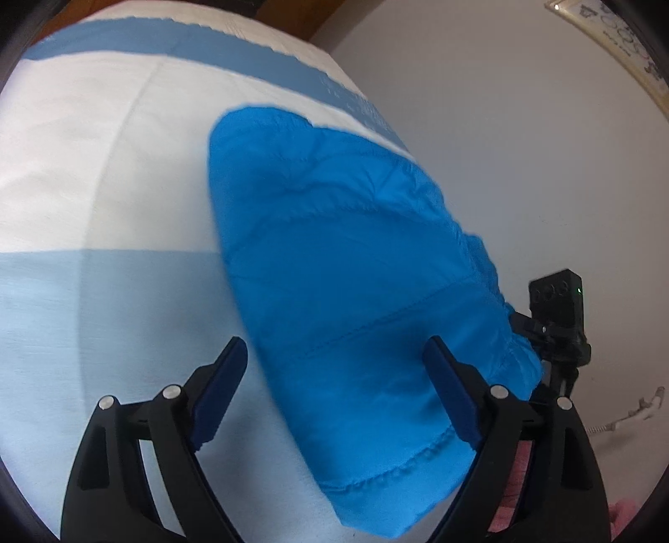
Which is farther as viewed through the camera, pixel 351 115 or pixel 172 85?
pixel 351 115

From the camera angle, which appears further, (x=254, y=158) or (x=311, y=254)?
(x=254, y=158)

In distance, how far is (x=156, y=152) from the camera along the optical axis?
0.479ft

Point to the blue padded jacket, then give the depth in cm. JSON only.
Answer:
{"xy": [343, 267], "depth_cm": 13.7}

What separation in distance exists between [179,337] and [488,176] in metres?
1.192

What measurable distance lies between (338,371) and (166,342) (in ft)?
0.287

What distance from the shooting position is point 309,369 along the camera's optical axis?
0.374ft

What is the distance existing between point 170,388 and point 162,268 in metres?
0.082

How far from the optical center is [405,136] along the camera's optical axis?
121.2 cm

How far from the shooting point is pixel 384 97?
1.288m

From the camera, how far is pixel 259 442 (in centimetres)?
11.1

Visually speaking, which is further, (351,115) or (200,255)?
(351,115)

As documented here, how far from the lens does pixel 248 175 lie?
0.511 feet

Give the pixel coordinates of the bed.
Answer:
(84, 176)

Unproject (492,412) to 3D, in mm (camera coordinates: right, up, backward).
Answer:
(50, -44, -62)

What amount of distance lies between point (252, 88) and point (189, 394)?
37.0 cm

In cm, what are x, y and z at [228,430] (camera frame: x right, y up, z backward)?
(-5.4, -7.9, -10.5)

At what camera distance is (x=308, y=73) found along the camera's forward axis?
18.73 inches

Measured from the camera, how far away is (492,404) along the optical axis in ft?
0.208
